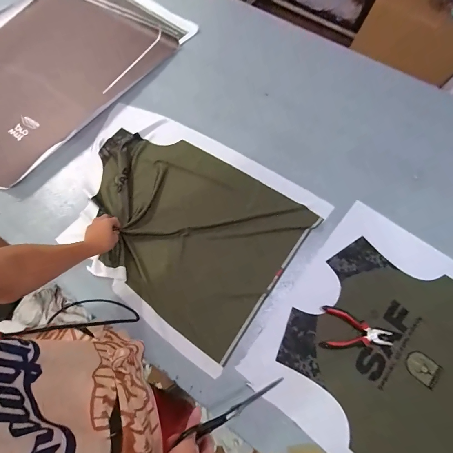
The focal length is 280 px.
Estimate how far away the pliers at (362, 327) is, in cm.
66.0
